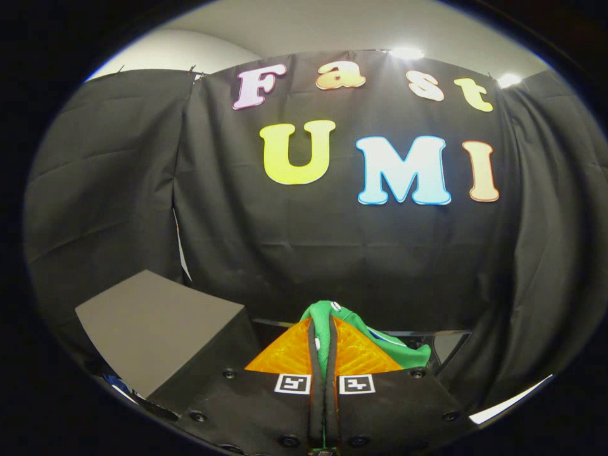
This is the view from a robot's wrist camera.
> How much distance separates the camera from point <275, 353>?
8.9 centimeters.
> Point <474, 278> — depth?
67.3 centimeters.
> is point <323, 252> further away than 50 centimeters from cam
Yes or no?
Yes.
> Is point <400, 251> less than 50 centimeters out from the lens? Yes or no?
No.
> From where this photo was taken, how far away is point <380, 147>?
70.0 centimeters.
